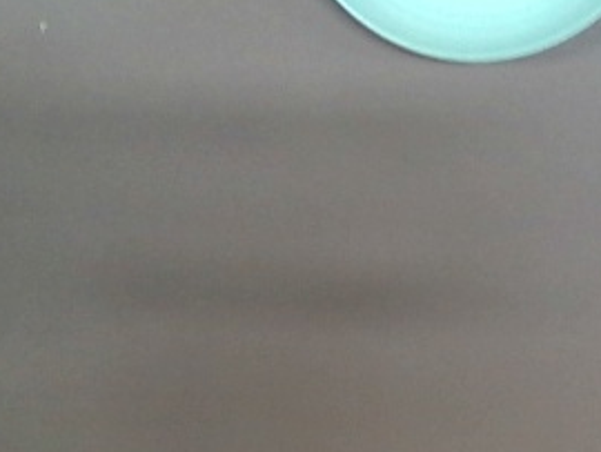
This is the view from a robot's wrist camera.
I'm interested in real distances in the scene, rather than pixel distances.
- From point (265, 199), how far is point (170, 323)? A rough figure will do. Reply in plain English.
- Just about 117 mm.
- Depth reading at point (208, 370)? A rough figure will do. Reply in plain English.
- The depth is 629 mm.
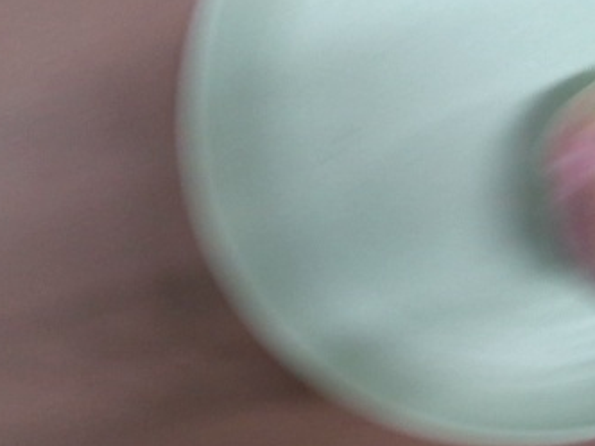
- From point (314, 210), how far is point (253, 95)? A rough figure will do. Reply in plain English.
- Just about 47 mm.
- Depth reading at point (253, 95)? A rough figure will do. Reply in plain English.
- The depth is 247 mm.
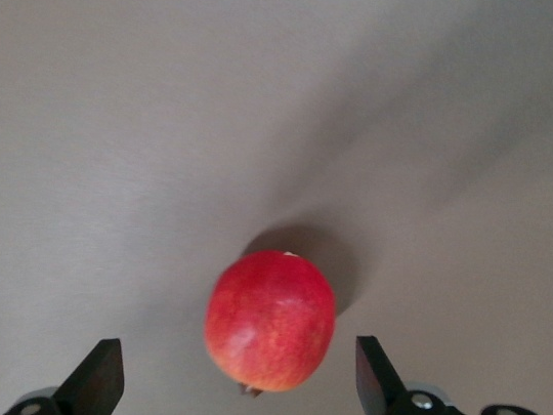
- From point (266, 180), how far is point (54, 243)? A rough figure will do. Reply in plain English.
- Just about 160 mm.
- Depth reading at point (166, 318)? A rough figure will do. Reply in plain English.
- The depth is 291 mm.
